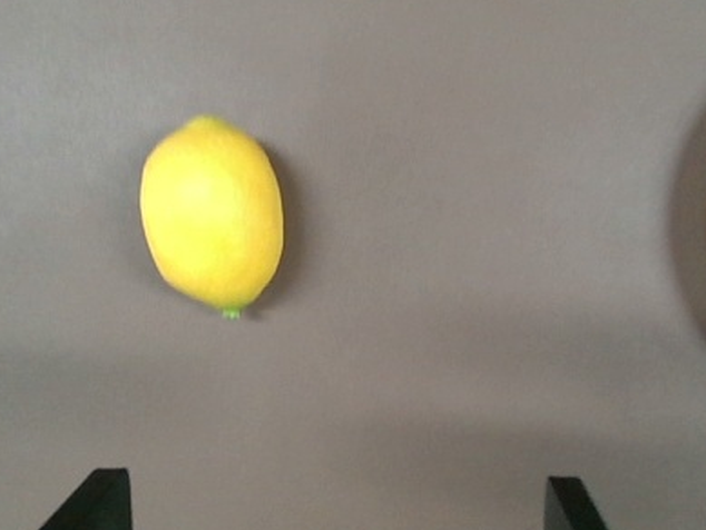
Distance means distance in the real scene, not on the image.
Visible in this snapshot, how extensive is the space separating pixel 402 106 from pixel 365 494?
0.20 m

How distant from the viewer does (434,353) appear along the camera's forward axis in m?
0.36

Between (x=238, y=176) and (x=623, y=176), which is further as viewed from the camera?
(x=623, y=176)

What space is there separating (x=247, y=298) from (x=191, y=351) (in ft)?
0.20

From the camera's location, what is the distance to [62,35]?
355 mm

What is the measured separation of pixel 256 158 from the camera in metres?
0.31

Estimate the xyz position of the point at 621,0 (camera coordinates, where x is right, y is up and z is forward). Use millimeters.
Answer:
(139, 136, 352)

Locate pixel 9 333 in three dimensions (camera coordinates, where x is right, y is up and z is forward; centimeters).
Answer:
(-17.4, -3.4, 36.6)

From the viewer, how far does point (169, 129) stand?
1.175 feet

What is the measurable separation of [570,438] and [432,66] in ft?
0.68

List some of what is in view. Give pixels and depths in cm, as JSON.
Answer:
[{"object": "lemon", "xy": [213, 215], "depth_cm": 30.1}]

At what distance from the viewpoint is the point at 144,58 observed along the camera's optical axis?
0.36 metres

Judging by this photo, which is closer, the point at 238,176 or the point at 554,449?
the point at 238,176

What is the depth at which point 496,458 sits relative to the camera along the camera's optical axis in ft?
1.21

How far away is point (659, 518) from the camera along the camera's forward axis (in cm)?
36.9

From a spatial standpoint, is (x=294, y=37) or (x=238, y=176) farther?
(x=294, y=37)

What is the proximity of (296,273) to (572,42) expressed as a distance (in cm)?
18.5

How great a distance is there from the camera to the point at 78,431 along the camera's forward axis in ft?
1.21
